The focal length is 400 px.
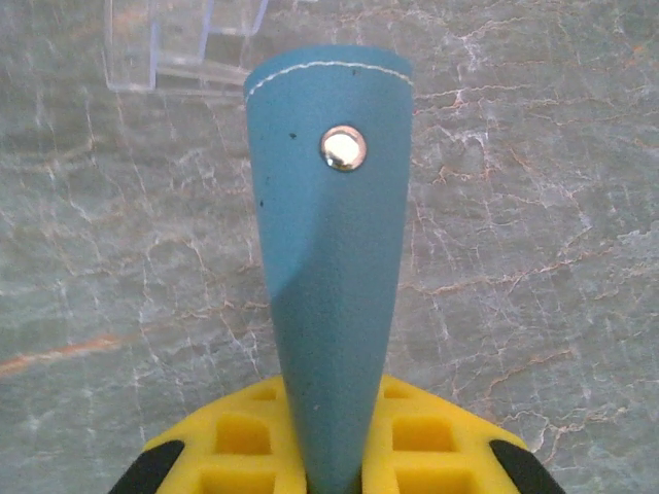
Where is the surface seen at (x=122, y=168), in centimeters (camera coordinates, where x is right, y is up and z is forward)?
(-10.3, 3.7, 19.4)

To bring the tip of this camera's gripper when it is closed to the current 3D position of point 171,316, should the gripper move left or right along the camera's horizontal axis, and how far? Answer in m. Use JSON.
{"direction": "left", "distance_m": 0.074}

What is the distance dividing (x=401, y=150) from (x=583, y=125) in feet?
0.916

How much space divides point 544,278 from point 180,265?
20.3 cm

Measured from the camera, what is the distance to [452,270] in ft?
0.734

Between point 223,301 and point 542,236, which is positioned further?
point 542,236

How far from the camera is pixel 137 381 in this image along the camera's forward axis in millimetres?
173

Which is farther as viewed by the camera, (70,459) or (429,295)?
(429,295)

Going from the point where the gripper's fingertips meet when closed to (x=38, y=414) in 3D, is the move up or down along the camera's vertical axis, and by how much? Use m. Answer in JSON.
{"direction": "down", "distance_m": 0.034}

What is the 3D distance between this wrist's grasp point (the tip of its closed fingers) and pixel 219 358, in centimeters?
10.6

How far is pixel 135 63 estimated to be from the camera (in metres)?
0.209

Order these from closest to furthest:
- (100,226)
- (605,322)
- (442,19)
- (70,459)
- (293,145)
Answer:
1. (293,145)
2. (70,459)
3. (100,226)
4. (605,322)
5. (442,19)

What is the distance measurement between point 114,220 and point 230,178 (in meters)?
0.058

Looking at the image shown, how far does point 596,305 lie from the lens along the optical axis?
24.2cm

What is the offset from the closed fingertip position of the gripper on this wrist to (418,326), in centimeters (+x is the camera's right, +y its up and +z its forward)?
(4.4, -0.8, 11.7)

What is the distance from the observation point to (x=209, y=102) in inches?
8.41

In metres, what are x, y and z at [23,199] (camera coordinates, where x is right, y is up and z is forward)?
(-0.140, 0.020, 0.180)

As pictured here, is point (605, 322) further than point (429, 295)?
Yes

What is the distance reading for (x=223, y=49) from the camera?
0.223 metres

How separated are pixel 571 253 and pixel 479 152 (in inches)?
3.33

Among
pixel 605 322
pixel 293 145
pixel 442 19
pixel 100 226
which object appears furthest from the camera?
pixel 442 19

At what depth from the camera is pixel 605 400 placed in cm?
22.7

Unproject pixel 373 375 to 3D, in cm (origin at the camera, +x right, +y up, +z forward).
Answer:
(0.6, -2.0, 6.0)

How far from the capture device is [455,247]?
0.228 metres

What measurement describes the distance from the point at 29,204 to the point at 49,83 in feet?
0.205

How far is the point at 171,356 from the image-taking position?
0.179 metres
